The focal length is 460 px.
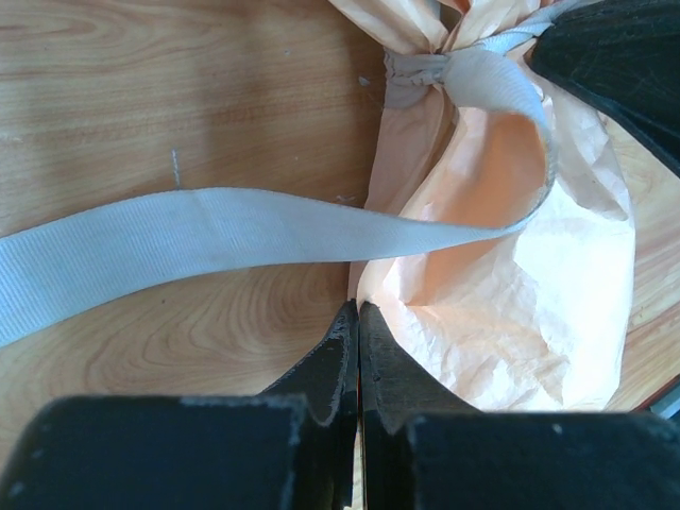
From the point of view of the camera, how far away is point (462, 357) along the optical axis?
144mm

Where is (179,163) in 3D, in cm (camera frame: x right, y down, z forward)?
(-4.5, -2.6, 13.2)

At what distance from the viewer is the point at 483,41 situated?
0.392 feet

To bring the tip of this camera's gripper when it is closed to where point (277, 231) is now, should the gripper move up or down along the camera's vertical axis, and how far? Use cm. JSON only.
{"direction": "up", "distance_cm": 2.7}

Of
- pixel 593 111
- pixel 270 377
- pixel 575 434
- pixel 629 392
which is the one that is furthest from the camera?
pixel 629 392

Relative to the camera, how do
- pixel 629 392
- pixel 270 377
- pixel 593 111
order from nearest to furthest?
pixel 593 111, pixel 270 377, pixel 629 392

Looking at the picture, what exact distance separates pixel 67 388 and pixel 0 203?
5.2 centimetres

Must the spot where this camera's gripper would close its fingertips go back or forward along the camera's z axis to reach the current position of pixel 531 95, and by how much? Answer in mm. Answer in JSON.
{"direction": "back", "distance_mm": 36}

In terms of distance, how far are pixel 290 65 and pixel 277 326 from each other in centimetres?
8.5

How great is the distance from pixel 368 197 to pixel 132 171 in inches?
2.93

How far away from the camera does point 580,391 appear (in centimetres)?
15.5

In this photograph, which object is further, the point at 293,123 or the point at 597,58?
the point at 293,123

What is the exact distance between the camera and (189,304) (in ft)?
0.468

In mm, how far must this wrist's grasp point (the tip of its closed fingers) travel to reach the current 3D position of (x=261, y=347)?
37

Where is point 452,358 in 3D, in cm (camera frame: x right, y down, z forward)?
(3.6, 3.3, 14.4)

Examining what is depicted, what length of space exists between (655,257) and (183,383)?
0.964ft

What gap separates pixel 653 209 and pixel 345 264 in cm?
22.2

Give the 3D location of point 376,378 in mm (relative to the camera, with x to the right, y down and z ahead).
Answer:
(7, 23, 86)

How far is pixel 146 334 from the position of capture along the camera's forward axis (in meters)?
0.138

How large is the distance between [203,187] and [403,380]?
85mm

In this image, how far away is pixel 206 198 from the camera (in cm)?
13.8

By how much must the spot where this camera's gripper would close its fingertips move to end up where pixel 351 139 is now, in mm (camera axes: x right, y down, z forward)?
(-3, -59, 9)

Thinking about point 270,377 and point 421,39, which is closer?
point 421,39

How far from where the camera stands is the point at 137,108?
0.124m

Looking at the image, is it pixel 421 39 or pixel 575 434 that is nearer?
pixel 575 434

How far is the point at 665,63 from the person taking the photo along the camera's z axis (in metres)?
0.102

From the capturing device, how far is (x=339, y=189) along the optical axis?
0.160 m
